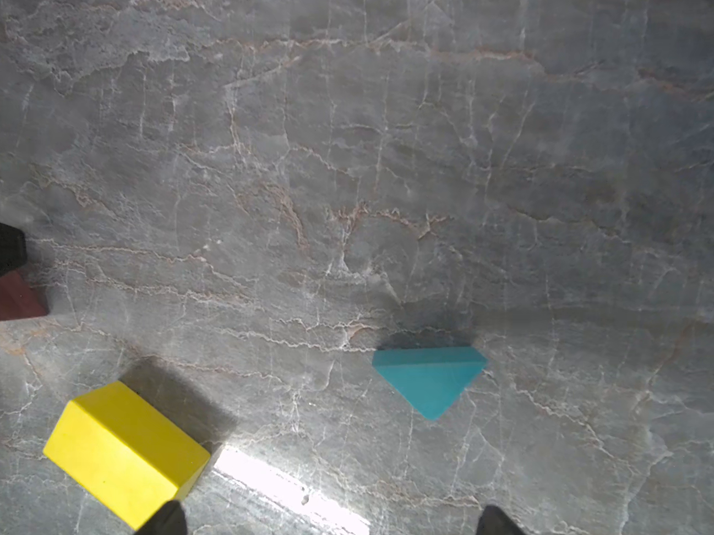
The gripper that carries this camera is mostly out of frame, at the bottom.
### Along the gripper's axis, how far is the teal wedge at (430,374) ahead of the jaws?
0.049 metres

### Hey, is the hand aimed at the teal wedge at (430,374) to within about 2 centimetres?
no

